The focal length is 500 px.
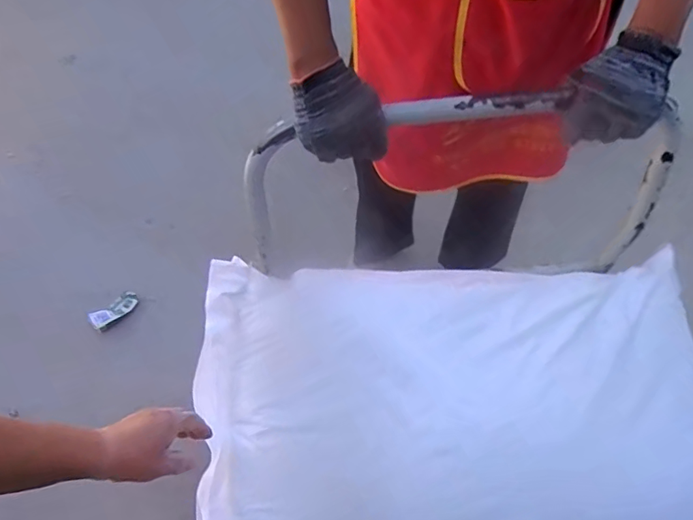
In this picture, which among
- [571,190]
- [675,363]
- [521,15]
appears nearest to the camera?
[521,15]

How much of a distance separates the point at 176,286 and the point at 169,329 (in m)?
0.250

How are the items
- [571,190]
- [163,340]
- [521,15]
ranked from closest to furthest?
[521,15], [571,190], [163,340]

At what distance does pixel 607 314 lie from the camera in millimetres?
693

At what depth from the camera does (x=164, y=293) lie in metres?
1.900

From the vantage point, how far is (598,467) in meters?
0.617

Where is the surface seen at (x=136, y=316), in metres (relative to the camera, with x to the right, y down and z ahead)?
(-0.851, 0.229, 2.001)

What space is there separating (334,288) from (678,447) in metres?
0.473

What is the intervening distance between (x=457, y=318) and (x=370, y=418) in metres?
0.172

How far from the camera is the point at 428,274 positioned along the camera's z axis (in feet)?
2.291

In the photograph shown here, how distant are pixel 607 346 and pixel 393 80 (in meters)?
0.466

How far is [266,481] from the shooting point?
0.628 meters

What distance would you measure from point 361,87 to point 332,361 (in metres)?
0.323

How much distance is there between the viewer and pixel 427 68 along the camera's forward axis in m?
0.689

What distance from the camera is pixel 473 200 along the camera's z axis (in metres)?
1.174

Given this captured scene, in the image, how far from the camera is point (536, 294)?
27.30 inches

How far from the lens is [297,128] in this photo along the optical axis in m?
0.531

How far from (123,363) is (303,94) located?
1.870m

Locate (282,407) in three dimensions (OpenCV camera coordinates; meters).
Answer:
(-0.084, 0.193, 0.643)

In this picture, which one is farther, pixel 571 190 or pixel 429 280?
pixel 571 190

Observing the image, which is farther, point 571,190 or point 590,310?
point 571,190

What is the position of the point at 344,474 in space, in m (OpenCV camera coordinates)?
(-0.003, 0.268, 0.615)

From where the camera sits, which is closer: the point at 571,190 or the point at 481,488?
the point at 481,488
